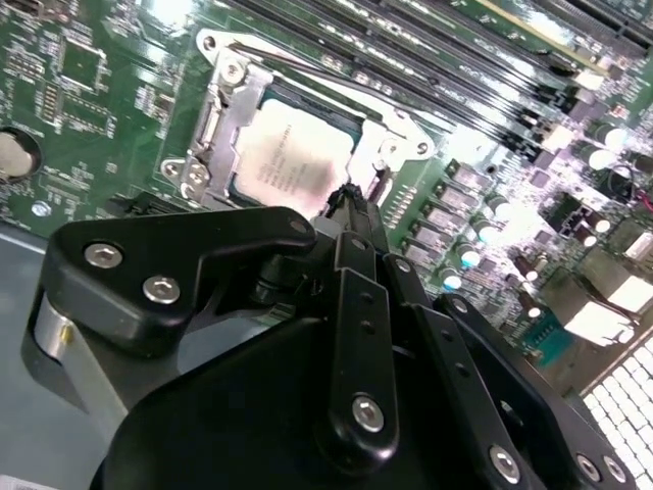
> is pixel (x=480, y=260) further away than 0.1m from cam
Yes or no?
Yes
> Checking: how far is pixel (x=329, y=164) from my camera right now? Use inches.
6.7in
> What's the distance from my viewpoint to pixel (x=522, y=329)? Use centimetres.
21.5cm
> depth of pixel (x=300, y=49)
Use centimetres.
15.4cm
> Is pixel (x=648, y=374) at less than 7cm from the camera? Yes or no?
No
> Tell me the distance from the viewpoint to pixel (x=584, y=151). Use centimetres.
16.7cm
